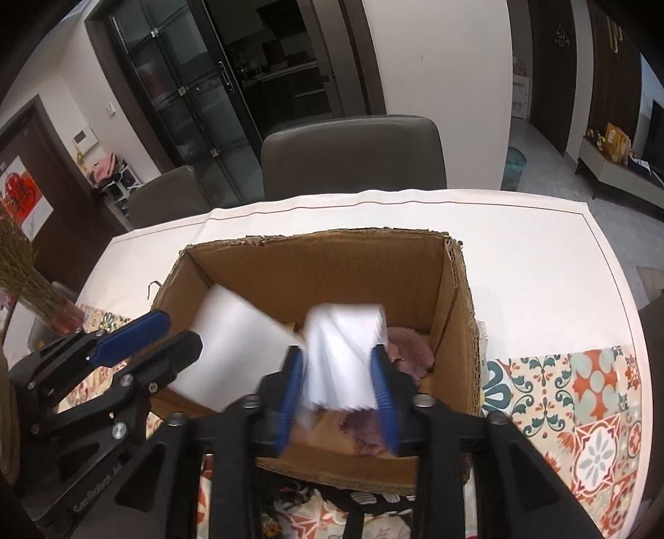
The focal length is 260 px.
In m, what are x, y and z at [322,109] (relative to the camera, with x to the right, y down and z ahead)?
(-0.169, -2.168, 2.607)

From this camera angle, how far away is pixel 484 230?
0.330 m

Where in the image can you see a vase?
[25,282]

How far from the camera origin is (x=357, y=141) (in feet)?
1.382

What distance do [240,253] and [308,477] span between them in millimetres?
173

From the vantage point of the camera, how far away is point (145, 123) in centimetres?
110.6

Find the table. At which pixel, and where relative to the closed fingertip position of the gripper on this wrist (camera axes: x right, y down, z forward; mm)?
[519, 249], offset (262, -89, 168)

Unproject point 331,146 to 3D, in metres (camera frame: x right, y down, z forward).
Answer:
(-0.008, -0.267, 0.439)

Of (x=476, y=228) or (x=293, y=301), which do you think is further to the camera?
(x=476, y=228)

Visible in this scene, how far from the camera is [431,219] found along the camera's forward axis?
36.5 cm

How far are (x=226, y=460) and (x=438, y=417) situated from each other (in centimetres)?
6.2

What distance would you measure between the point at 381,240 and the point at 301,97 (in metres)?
3.293

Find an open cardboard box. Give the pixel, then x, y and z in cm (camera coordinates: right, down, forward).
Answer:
(316, 265), at (-1.6, -1.6, 20.1)

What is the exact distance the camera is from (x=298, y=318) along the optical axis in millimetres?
283

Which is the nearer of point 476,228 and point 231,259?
point 231,259

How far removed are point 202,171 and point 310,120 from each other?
1.684m

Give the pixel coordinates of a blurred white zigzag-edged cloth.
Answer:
(342, 357)

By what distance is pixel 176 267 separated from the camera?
0.663ft

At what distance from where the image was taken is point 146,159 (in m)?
1.301

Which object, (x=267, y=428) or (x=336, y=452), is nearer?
(x=267, y=428)

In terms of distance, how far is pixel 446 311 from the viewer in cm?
17.1
